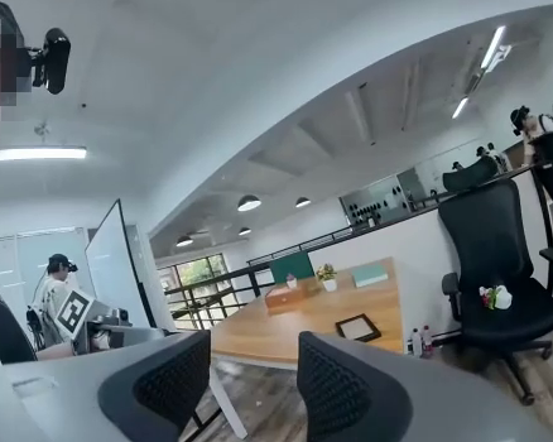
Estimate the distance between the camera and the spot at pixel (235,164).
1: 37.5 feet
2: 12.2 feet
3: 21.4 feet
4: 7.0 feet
4

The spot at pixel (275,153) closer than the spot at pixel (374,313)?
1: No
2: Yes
1

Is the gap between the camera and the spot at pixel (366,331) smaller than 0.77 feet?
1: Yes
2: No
2

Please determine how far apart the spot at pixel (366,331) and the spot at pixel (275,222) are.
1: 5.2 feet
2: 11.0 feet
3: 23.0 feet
3

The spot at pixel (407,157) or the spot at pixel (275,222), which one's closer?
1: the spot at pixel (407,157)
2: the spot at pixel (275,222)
1

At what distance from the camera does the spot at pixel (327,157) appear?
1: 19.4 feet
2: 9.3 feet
1

